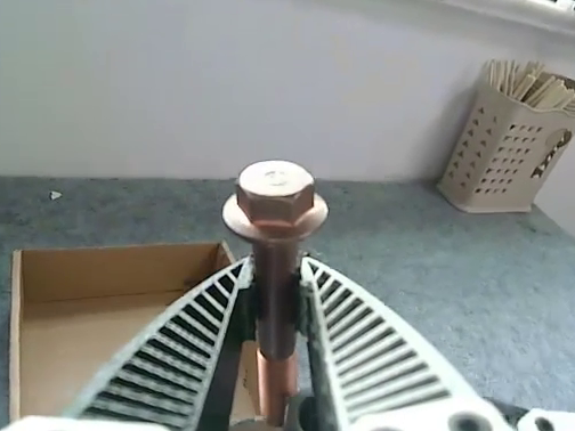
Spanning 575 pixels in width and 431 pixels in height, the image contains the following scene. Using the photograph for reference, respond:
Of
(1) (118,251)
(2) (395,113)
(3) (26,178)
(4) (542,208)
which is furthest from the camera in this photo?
(4) (542,208)

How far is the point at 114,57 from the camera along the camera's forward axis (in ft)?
1.49

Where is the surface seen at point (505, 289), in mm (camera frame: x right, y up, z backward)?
(237, -80, -561)

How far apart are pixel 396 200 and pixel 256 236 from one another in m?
0.57

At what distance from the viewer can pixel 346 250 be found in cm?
53.9

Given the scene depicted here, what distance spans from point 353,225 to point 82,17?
340 mm

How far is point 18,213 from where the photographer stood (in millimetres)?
449

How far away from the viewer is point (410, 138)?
655 millimetres

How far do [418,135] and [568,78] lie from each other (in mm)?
196

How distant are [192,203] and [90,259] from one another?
169 millimetres

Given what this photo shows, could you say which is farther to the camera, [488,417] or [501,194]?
[501,194]

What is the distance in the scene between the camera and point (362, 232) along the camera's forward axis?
57.5cm

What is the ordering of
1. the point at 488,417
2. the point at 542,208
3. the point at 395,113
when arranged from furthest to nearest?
the point at 542,208 > the point at 395,113 > the point at 488,417

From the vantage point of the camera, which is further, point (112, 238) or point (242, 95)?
point (242, 95)

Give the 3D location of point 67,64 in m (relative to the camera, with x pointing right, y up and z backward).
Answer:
(-0.189, 0.130, -0.443)

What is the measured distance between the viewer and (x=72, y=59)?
44.3cm

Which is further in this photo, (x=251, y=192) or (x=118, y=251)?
(x=118, y=251)

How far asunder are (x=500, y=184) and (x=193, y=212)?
0.40 m

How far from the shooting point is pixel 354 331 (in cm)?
10.1

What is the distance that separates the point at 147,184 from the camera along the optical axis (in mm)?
537

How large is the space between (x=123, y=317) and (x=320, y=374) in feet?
1.06

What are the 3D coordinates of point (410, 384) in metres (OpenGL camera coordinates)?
(0.021, -0.028, -0.088)

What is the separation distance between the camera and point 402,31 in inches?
21.56
